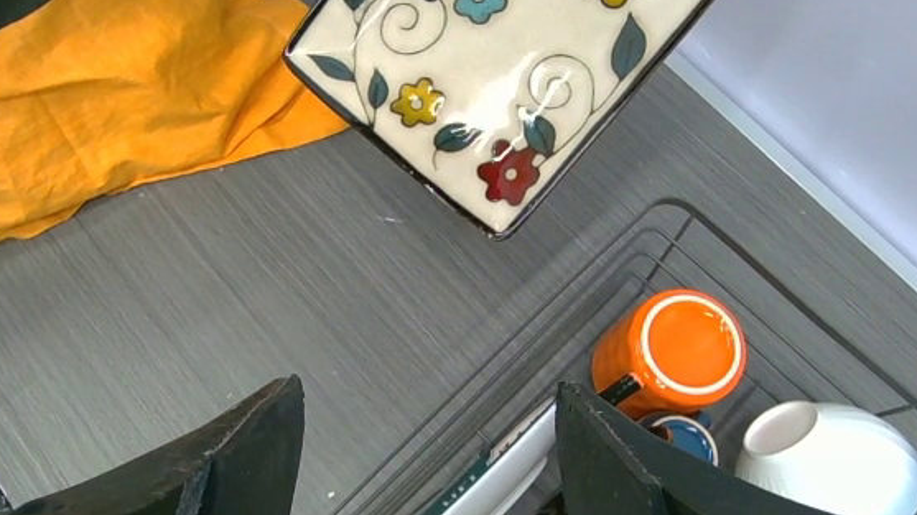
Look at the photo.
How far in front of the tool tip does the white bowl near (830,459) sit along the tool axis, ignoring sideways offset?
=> About 4.3 inches.
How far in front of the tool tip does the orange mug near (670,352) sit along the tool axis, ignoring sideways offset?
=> About 7.0 inches.
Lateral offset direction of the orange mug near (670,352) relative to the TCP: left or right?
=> From what I can see, right.
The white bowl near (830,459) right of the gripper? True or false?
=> true
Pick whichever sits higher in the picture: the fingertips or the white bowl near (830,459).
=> The fingertips are higher in the picture.
